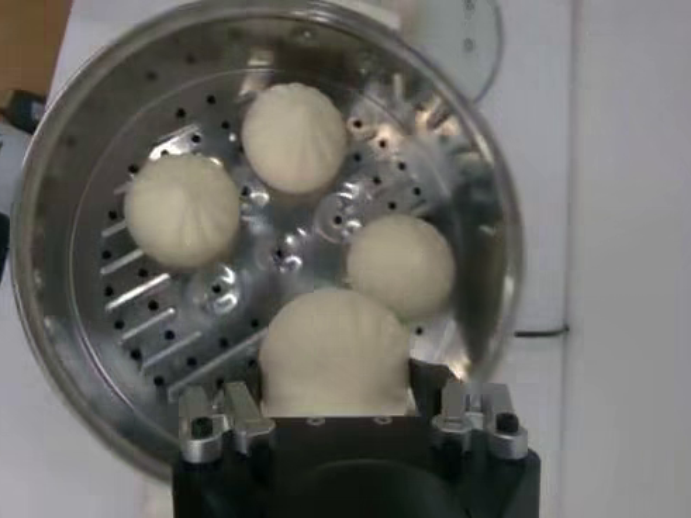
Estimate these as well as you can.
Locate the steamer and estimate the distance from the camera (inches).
(483,211), 12.5 in
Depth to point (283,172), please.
about 12.5 in
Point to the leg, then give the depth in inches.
not in view
